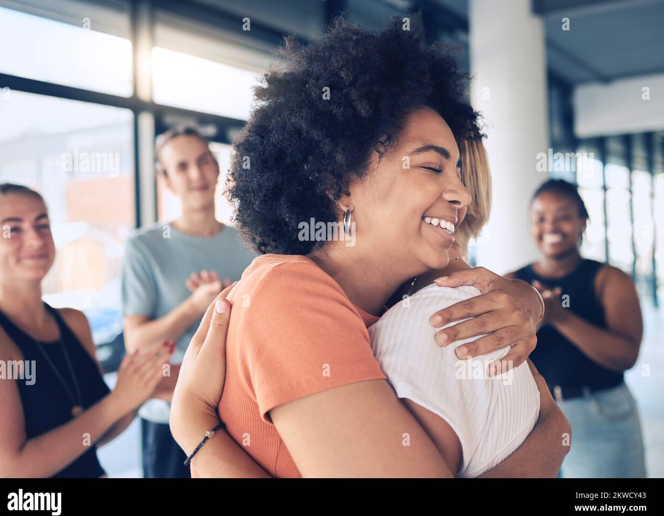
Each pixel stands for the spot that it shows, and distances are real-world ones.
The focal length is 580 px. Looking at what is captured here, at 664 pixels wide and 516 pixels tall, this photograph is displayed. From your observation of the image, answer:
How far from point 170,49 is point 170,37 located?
0.07 m

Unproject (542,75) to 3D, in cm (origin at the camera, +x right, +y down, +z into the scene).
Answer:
(176, -153, 483)

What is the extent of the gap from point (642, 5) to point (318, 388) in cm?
664

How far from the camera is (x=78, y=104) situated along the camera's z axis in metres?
3.08

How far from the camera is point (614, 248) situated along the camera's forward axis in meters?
10.5

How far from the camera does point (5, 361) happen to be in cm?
153

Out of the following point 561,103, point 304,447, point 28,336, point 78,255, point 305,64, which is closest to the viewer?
point 304,447

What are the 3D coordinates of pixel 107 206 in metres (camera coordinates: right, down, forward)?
(-1.35, -0.31, 3.44)

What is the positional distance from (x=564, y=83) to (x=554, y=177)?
1734 mm

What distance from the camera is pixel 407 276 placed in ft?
3.52

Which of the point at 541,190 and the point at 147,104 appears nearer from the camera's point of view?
the point at 541,190

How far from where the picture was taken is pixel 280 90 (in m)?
1.09

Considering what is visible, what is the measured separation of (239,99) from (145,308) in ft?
6.93

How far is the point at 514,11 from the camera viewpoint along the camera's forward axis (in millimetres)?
4647

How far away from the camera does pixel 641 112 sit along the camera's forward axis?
8663 millimetres

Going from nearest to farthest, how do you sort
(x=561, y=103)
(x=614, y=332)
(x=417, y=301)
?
(x=417, y=301) < (x=614, y=332) < (x=561, y=103)

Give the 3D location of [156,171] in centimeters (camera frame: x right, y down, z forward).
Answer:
(-93, -46, 306)

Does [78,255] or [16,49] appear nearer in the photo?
[16,49]

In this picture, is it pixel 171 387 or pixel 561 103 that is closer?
pixel 171 387

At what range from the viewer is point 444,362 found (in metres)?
0.78

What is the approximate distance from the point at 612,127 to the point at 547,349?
791 cm

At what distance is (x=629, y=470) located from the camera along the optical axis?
2212mm

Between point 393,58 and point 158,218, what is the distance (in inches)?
107
